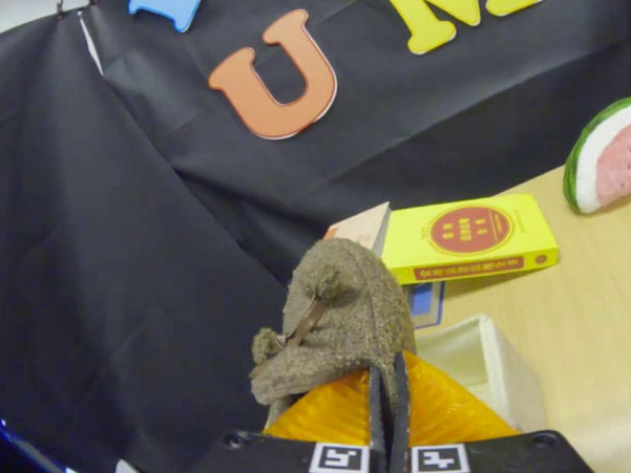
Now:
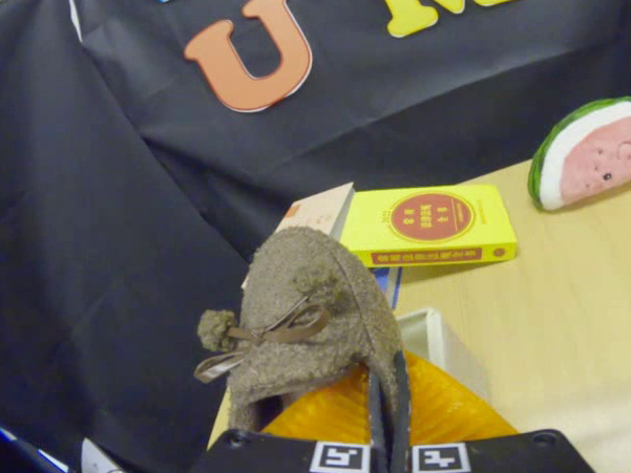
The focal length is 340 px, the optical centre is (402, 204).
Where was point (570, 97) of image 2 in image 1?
[595, 98]
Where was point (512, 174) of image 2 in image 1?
[547, 181]
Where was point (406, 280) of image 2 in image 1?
[450, 294]
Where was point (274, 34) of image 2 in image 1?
[297, 59]
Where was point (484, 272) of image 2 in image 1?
[528, 279]
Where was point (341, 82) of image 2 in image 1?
[368, 103]
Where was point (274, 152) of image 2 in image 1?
[308, 176]
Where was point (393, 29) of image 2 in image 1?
[413, 47]
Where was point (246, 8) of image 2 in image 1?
[265, 35]
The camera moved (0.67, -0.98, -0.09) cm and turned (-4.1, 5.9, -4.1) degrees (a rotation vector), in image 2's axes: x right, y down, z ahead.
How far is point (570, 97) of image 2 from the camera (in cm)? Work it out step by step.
In image 1: (595, 98)
Lens distortion: too large to triangulate
Depth ~ 70.6 cm
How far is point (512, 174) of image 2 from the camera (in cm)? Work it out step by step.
In image 1: (547, 181)
Lens distortion: too large to triangulate
Depth ~ 71.8 cm
